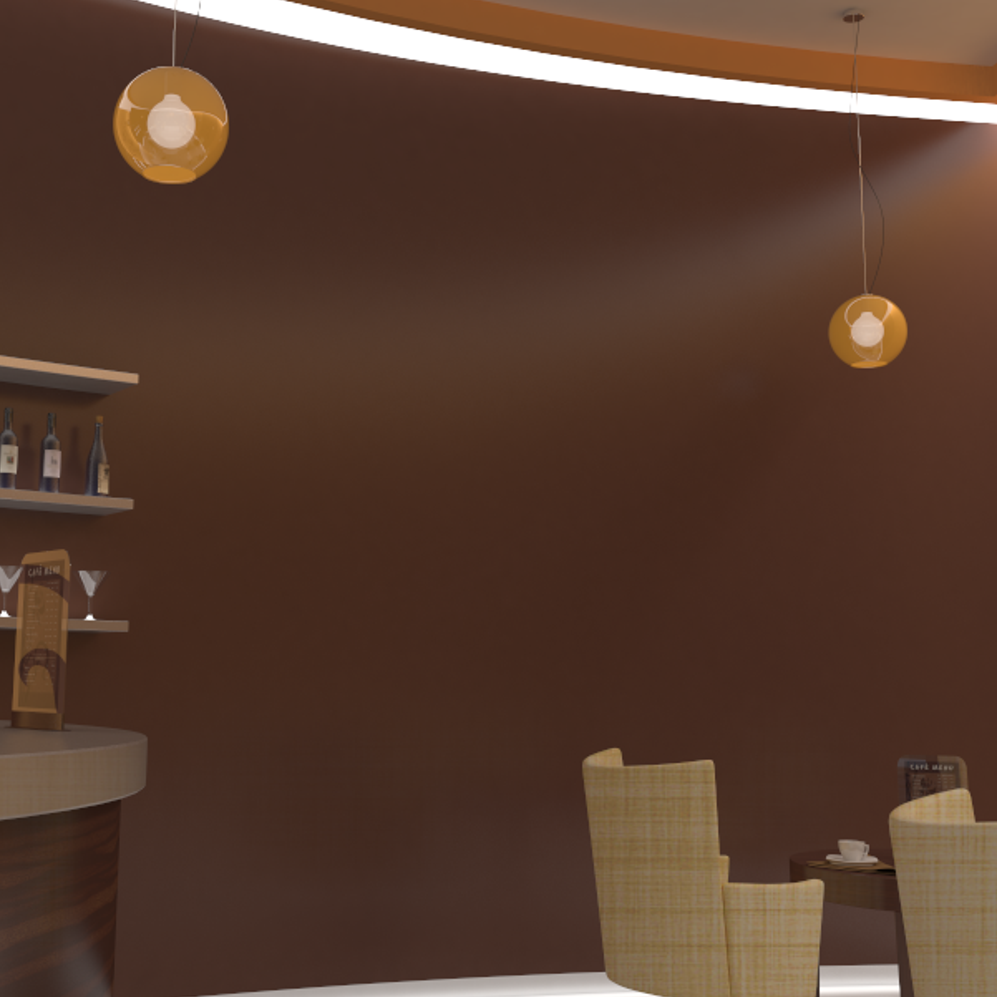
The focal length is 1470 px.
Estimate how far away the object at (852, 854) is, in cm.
457.1
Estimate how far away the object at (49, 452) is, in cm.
512.3
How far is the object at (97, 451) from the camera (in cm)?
521.7
